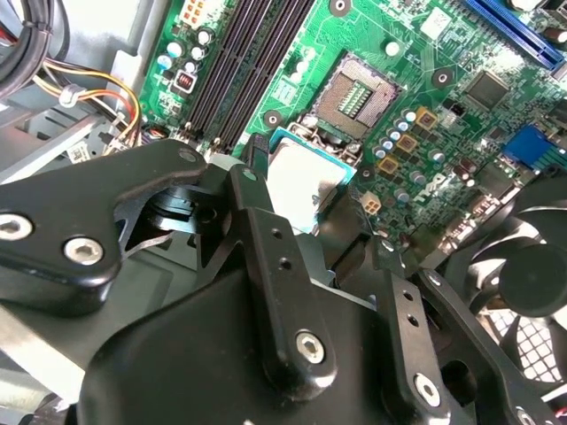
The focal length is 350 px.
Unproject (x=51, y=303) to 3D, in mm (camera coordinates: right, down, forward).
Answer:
(-40, 16, 60)

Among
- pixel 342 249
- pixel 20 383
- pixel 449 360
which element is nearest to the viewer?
pixel 449 360

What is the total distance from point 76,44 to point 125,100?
5.4 centimetres

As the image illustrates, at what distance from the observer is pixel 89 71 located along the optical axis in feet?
0.662

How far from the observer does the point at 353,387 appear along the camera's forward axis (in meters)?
0.070

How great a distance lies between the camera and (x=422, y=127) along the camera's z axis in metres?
0.218

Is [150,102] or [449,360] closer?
[449,360]

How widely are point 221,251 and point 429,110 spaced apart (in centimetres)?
17.7

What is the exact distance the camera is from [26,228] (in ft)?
0.197

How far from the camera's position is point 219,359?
0.202 ft

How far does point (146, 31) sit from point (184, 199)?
0.517 feet

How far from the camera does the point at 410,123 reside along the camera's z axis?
0.731 feet

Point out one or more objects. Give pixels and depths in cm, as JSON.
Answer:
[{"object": "green motherboard", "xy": [416, 53], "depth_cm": 20.3}]

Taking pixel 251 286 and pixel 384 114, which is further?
pixel 384 114

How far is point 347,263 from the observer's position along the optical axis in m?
0.129

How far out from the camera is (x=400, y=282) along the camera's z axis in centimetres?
10.2

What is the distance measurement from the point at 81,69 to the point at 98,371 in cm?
20.3

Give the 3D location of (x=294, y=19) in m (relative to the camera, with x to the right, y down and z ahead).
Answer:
(0.007, -0.104, 0.190)
